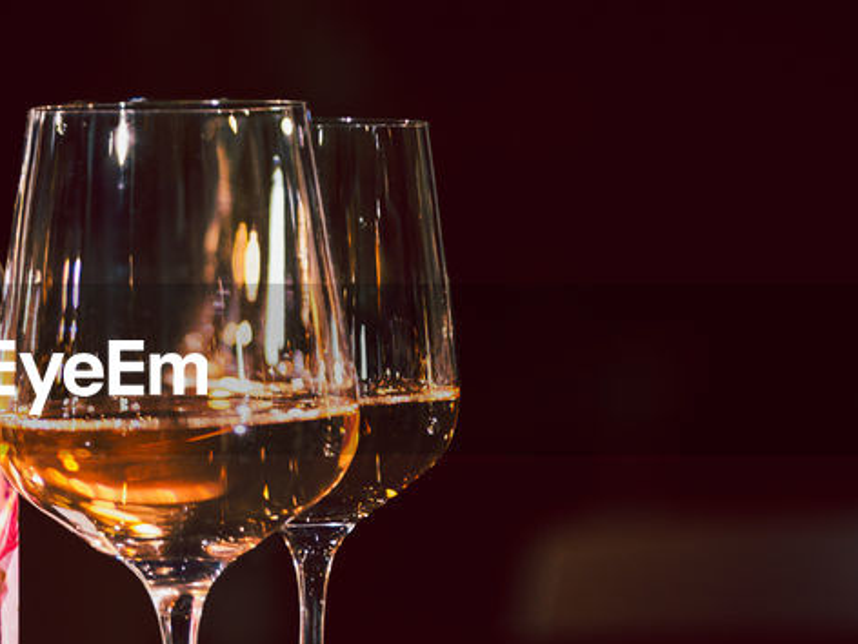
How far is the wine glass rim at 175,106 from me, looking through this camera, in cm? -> 89.8
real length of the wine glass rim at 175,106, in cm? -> 6.6
